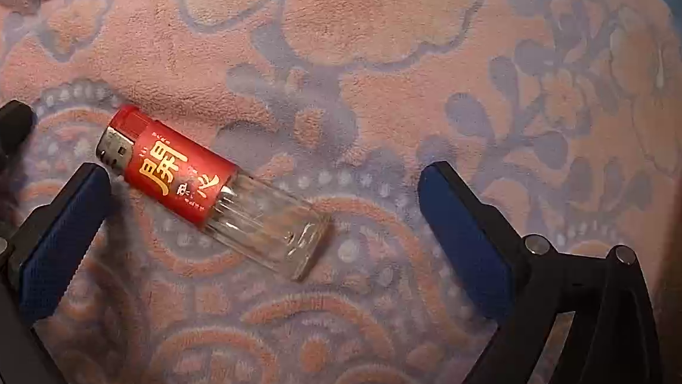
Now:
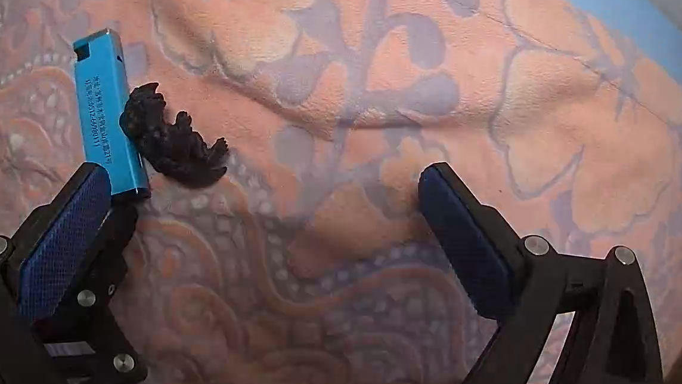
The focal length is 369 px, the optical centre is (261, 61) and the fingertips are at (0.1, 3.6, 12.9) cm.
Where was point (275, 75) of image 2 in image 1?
out of view
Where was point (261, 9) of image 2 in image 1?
out of view
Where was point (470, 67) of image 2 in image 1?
out of view
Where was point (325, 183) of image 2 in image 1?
[20, 39]
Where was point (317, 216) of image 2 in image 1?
[6, 62]
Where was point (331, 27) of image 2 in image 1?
out of view
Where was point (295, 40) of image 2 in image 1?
out of view
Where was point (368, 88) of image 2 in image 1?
out of view
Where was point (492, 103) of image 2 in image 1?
out of view
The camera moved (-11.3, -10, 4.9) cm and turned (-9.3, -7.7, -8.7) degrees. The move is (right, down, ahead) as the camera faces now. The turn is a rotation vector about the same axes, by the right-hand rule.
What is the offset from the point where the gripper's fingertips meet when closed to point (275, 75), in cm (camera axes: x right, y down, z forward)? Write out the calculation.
In image 1: out of view, so can't triangulate
Depth by eye ≈ 12.6 cm
Right of the camera = (x − centre x) × depth ÷ focal length = (275 − 261) × 12.6 ÷ 369 = 0.5 cm
Down from the camera = (y − centre y) × depth ÷ focal length = (75 − 61) × 12.6 ÷ 369 = 0.5 cm
From the fingertips = (right, down, depth) − fingertips = (0.5, 0.5, 12.6) − (0.1, 3.6, 12.9) = (0.4, -3.1, -0.3) cm
Between the fingers? no
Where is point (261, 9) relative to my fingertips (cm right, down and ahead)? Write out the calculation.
In image 1: out of view, so can't triangulate
Depth by eye ≈ 13.5 cm
Right of the camera = (x − centre x) × depth ÷ focal length = (261 − 261) × 13.5 ÷ 369 = 0.0 cm
Down from the camera = (y − centre y) × depth ÷ focal length = (9 − 61) × 13.5 ÷ 369 = -1.9 cm
From the fingertips = (right, down, depth) − fingertips = (0.0, -1.9, 13.5) − (0.1, 3.6, 12.9) = (-0.1, -5.5, 0.6) cm
Between the fingers? no
